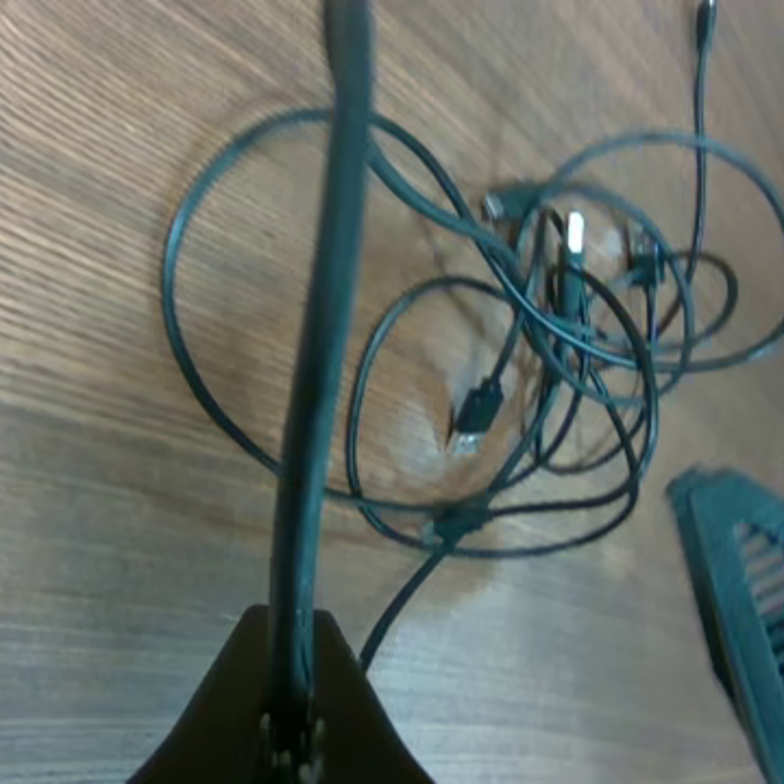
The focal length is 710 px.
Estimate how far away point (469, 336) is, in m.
0.273
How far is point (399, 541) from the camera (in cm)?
26.4
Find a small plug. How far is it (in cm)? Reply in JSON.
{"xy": [480, 406], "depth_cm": 28.0}
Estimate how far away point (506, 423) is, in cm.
29.5
